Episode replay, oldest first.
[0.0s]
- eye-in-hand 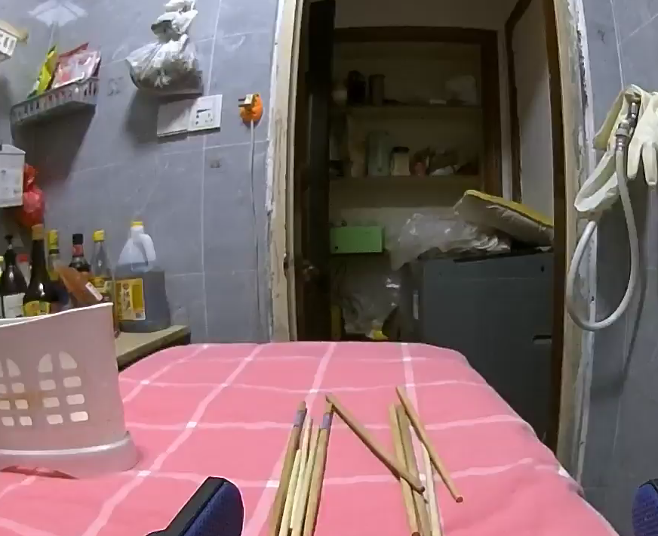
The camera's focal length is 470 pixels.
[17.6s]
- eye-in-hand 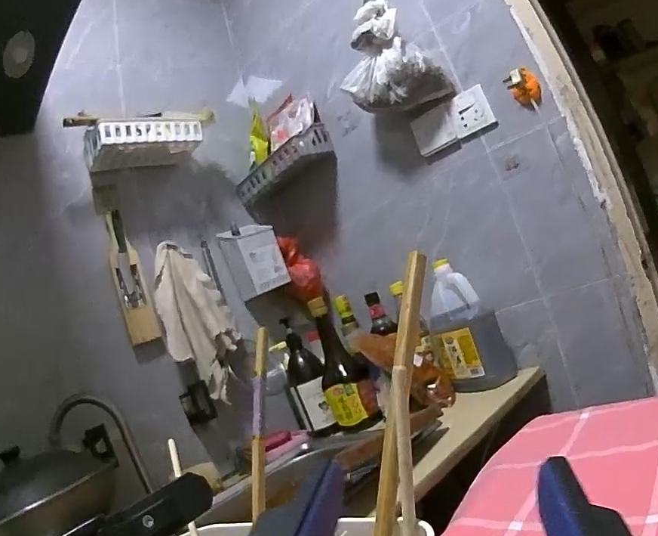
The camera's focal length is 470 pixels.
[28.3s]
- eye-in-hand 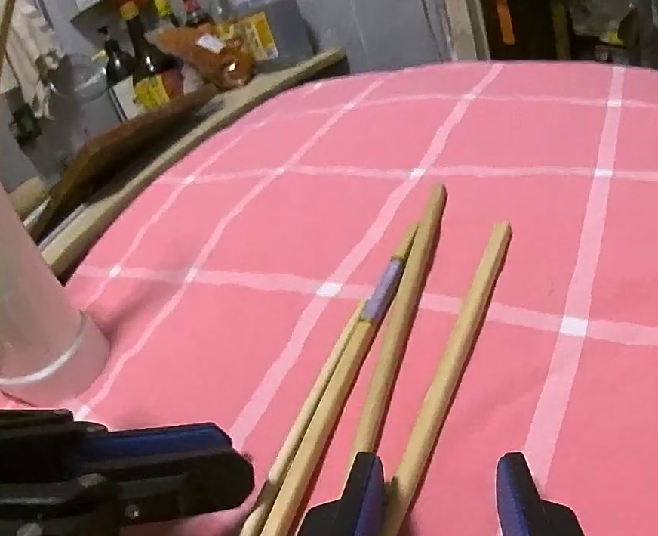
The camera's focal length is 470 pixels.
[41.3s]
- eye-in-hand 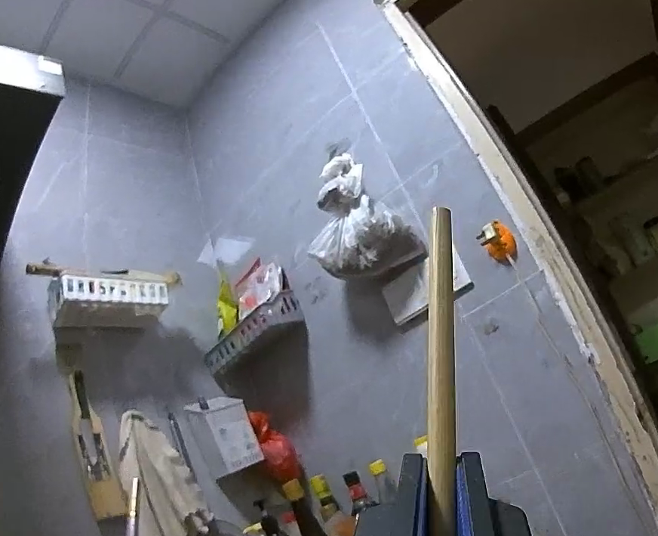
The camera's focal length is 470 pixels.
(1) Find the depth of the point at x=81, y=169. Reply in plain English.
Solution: The point at x=81, y=169 has a depth from the camera of 1.110 meters.
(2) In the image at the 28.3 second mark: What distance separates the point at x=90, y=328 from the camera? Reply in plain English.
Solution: The distance from the camera to the point at x=90, y=328 is 0.252 meters.
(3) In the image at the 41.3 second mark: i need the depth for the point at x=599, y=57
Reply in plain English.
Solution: From where the picture was taken, the point at x=599, y=57 is about 1.723 meters away.
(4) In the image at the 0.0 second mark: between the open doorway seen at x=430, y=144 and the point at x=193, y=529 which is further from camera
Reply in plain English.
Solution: Measured from the camera, the farther of the open doorway seen at x=430, y=144 and the point at x=193, y=529 is the open doorway seen at x=430, y=144.
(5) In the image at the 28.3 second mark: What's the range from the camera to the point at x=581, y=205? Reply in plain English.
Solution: The distance from the camera to the point at x=581, y=205 comes out to 0.193 meters.
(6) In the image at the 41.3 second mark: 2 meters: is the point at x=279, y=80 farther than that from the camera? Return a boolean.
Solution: False
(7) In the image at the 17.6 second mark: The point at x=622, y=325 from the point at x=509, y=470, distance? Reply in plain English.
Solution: The point at x=622, y=325 and the point at x=509, y=470 are 0.461 meters apart.
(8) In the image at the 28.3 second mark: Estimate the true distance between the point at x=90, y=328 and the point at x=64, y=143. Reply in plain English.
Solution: The point at x=90, y=328 and the point at x=64, y=143 sit about 0.871 meters from each other.
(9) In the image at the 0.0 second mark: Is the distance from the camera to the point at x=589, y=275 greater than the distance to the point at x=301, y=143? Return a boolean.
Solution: False
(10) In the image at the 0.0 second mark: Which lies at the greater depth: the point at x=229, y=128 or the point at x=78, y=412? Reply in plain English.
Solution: Comparing the point at x=229, y=128 with the point at x=78, y=412, the object at greater depth is the point at x=229, y=128.
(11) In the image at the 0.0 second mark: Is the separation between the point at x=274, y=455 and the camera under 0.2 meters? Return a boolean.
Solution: False
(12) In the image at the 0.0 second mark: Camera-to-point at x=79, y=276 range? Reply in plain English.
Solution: The point at x=79, y=276 appears at a camera distance of 0.965 meters.
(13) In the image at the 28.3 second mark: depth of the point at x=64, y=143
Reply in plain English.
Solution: Relative to the camera, the point at x=64, y=143 sits at a depth of 0.910 meters.
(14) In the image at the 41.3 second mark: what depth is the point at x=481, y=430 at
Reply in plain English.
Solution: The point at x=481, y=430 appears at a camera distance of 0.739 meters.
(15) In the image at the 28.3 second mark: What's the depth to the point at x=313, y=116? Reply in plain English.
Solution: The camera sees the point at x=313, y=116 at a depth of 0.399 meters.
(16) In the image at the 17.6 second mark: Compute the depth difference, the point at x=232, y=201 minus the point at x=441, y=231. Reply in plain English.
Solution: Measured from the camera, the point at x=232, y=201 sits behind the point at x=441, y=231 by 0.240 meters.
